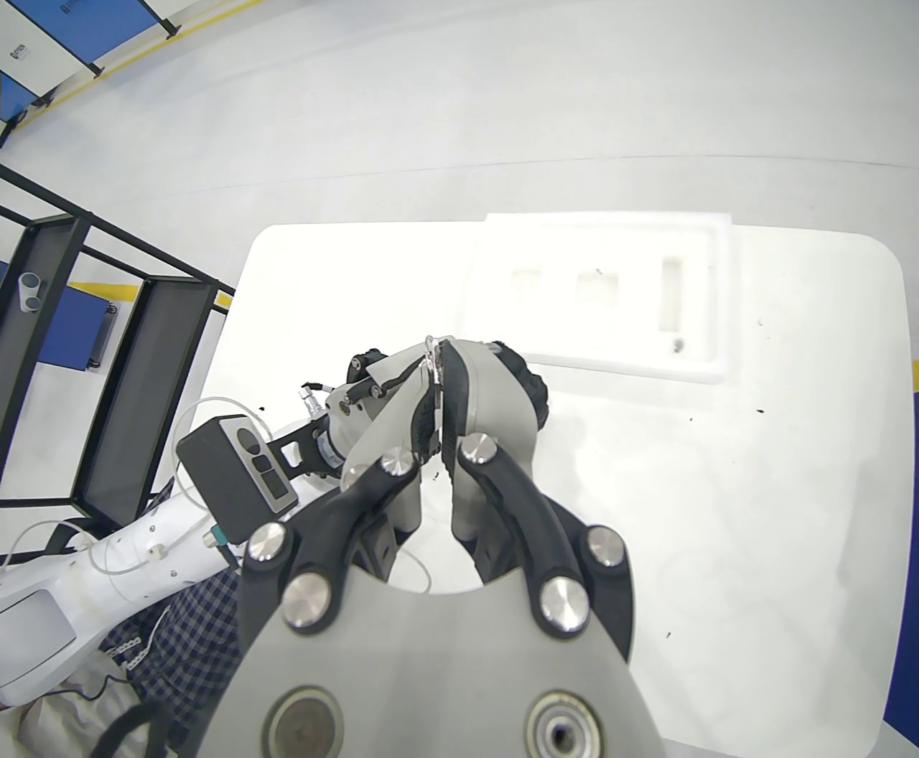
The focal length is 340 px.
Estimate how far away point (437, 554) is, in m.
0.439
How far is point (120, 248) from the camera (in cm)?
202.1
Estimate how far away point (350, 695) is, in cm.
4.6
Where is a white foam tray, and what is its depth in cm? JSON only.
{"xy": [703, 300], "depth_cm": 39.0}
